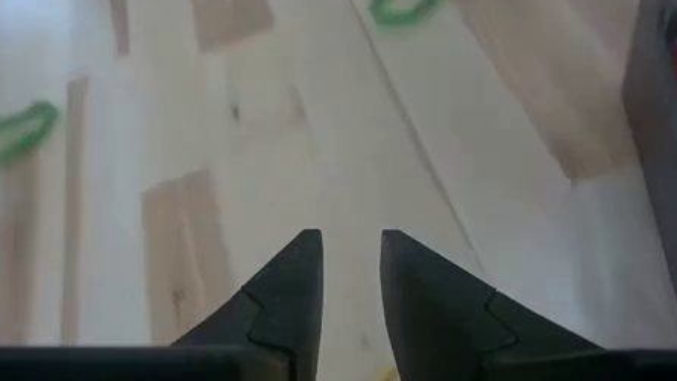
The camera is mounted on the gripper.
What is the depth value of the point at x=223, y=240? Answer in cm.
22 cm

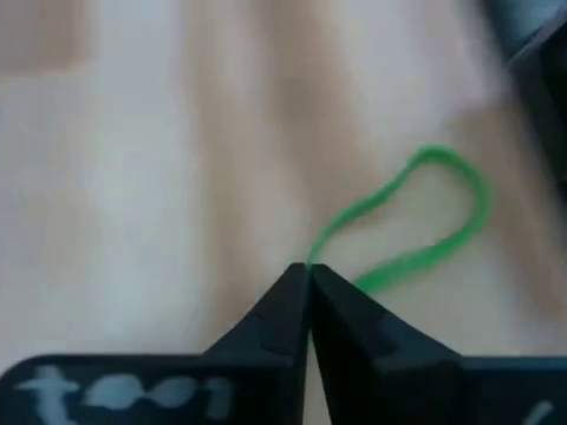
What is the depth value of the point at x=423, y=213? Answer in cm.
11 cm

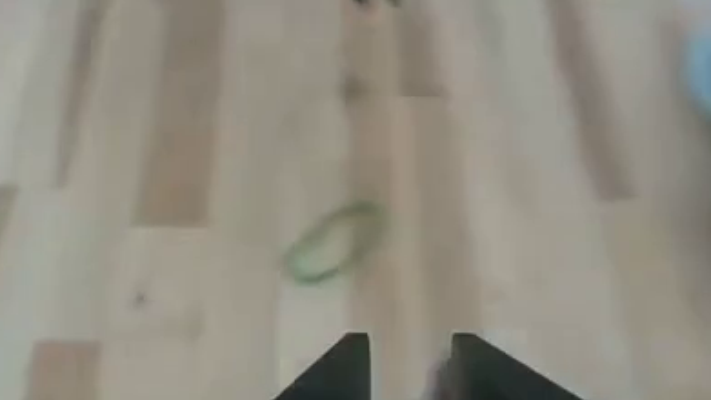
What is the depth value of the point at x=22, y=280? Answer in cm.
34 cm

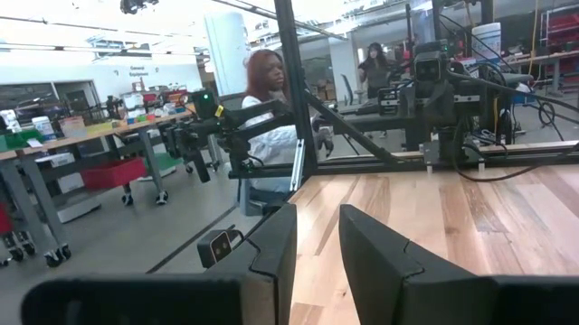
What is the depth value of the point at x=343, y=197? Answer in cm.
65 cm

